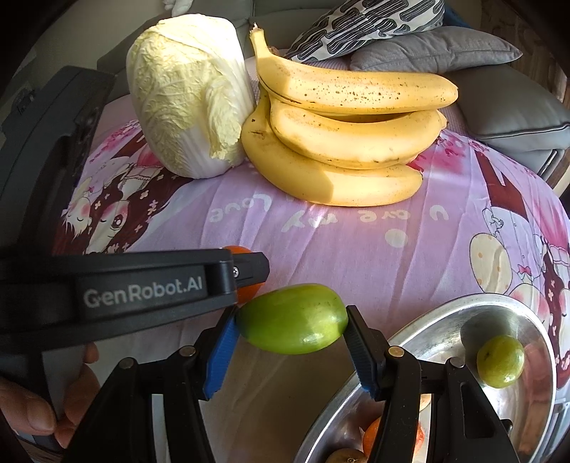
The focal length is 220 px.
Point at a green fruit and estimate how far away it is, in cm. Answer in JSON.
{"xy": [299, 319], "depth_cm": 9.4}
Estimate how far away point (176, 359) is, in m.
0.07
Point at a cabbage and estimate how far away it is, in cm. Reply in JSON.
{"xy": [198, 74], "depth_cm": 10.0}
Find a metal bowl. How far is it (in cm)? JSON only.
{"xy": [454, 330], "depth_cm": 10.8}
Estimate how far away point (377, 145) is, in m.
0.14
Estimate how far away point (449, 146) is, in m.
0.21
